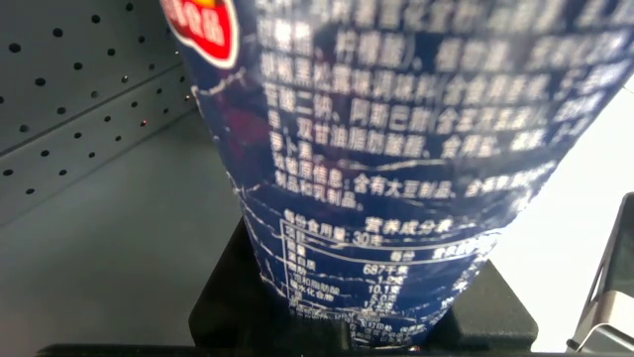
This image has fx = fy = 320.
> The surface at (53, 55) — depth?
Somewhere near 21.3 centimeters.
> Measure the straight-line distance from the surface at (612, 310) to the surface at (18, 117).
It's about 50.7 centimeters.
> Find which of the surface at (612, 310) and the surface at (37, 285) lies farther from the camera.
The surface at (612, 310) is the more distant one.
